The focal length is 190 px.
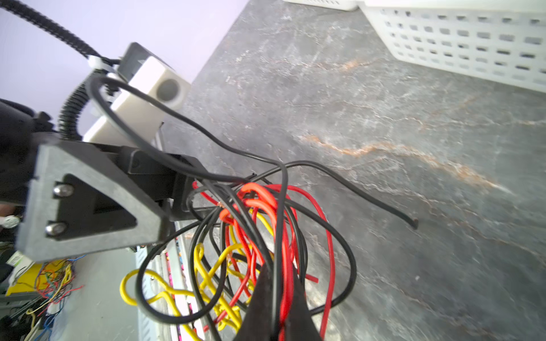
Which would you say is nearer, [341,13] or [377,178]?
[377,178]

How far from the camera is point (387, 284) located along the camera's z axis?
0.149m

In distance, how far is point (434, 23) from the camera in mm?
126

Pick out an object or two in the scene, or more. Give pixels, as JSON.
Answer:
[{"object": "cables", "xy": [260, 230]}]

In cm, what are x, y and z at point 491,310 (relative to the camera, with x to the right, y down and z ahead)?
(13.2, 8.4, 11.7)

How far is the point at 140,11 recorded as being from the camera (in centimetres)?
45.4

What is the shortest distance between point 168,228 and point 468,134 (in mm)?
225

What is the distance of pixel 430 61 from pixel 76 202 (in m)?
0.285

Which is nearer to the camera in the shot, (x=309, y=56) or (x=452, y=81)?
(x=452, y=81)

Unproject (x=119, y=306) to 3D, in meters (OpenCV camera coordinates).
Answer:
(-0.290, 0.247, 0.354)

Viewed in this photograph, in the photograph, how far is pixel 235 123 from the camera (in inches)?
13.51

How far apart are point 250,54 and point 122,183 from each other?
0.368 m

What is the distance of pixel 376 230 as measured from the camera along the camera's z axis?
165 millimetres

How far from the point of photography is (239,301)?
6.8 cm

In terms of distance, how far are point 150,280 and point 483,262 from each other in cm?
42.2

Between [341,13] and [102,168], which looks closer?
[102,168]

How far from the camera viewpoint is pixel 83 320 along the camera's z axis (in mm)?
412

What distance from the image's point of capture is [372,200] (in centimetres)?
17.4
